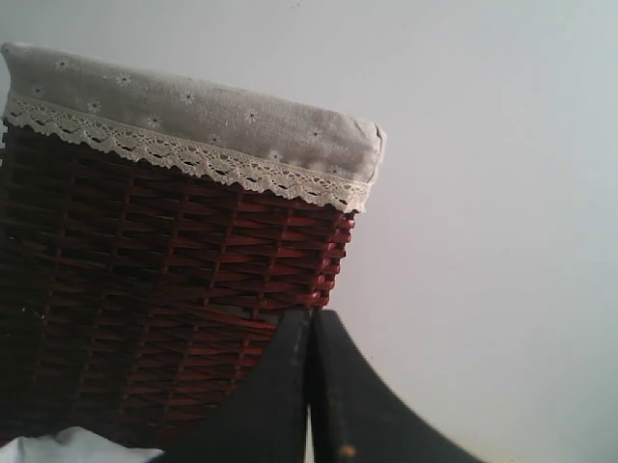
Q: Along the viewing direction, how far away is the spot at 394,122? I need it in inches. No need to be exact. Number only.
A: 25
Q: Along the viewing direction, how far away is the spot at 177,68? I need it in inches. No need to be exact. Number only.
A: 25
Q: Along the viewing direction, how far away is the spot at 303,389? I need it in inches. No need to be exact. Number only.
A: 3
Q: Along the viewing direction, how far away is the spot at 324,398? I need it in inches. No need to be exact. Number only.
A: 3
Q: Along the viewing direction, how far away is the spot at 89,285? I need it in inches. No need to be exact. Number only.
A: 16
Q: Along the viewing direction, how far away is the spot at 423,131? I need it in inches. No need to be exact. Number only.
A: 25
